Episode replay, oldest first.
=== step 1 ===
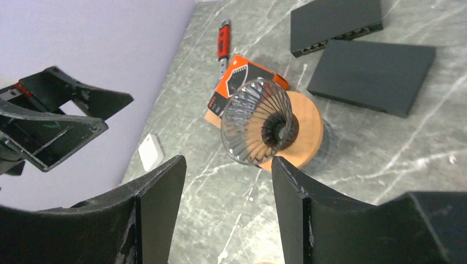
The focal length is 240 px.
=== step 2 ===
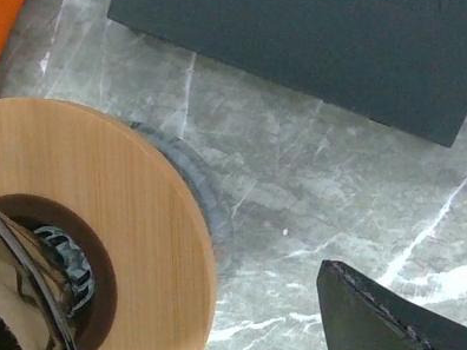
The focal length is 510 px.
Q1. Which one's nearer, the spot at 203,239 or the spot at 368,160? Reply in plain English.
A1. the spot at 203,239

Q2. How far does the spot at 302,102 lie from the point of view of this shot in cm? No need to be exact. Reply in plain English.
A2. It's 25 cm away.

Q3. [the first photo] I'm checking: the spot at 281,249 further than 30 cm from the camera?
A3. Yes.

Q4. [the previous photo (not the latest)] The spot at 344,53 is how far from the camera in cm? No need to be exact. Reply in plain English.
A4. It's about 40 cm away.

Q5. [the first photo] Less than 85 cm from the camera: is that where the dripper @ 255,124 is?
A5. Yes.

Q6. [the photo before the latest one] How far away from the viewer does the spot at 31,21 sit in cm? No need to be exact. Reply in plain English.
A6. 57 cm.

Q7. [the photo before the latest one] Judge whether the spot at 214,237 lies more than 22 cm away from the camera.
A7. Yes.

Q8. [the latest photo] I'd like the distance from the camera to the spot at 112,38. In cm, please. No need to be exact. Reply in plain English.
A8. The depth is 26 cm.

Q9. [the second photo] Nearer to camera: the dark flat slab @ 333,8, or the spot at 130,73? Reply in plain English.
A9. The dark flat slab @ 333,8 is closest.

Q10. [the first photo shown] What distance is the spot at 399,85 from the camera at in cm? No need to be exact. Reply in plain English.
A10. That's 33 cm.

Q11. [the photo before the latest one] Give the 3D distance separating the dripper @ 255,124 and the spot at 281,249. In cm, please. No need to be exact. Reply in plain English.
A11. About 23 cm.

